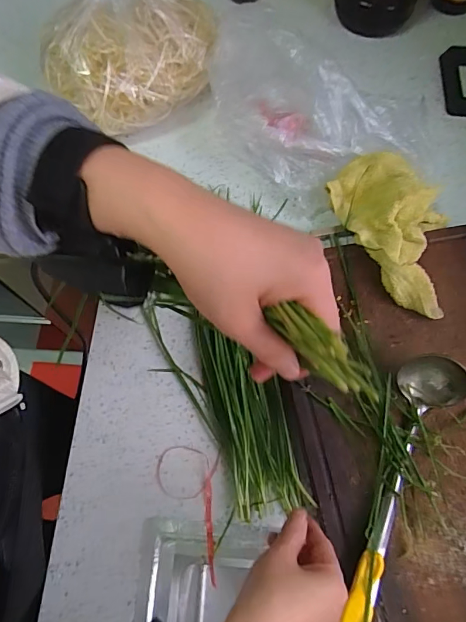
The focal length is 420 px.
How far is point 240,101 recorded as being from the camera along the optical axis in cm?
49.9

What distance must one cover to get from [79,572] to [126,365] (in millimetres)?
199

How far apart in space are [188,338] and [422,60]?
58.1 centimetres

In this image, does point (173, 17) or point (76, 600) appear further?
point (173, 17)

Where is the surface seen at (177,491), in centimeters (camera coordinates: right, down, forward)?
(-5.6, 18.0, 41.5)

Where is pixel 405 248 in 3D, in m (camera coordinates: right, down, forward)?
(0.193, -0.070, 0.466)

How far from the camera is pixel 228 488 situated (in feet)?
1.368

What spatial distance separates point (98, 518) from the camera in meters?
0.402

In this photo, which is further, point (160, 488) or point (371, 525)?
point (160, 488)

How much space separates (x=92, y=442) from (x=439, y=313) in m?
0.395

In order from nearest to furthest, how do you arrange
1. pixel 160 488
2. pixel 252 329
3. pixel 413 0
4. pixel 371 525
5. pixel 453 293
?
1. pixel 252 329
2. pixel 371 525
3. pixel 160 488
4. pixel 453 293
5. pixel 413 0

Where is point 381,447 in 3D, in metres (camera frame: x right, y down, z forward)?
(0.143, 0.131, 0.401)

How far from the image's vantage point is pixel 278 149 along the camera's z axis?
0.506 metres

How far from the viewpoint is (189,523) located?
0.404 metres

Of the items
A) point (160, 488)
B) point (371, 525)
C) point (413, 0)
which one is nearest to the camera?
point (371, 525)

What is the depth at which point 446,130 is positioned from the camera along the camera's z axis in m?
0.600

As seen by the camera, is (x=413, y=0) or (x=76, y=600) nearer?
(x=76, y=600)

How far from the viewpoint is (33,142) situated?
0.207 metres

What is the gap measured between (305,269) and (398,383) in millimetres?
266

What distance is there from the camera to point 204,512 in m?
0.408

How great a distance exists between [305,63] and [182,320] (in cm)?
32.5

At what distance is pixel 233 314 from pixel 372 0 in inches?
25.94

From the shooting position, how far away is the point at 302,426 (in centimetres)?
42.2
